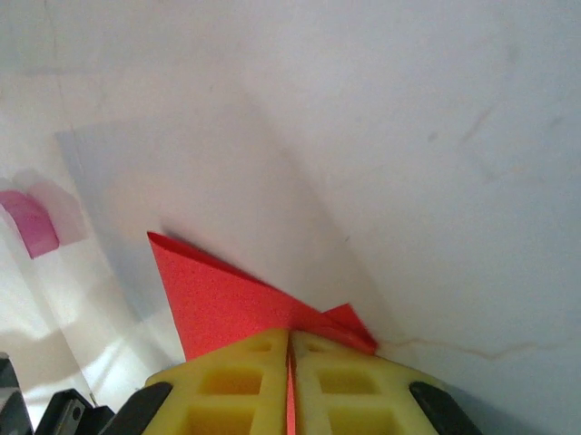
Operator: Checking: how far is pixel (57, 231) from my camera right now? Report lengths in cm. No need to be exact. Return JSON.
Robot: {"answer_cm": 29}
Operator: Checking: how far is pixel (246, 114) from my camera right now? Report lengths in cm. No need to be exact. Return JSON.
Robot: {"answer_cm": 8}
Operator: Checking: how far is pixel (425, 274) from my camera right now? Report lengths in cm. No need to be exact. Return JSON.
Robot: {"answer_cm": 6}
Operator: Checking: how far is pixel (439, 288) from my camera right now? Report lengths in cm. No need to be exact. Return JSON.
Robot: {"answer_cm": 6}
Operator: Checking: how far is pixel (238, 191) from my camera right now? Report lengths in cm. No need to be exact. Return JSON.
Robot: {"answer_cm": 9}
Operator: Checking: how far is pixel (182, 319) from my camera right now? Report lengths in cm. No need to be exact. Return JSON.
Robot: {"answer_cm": 14}
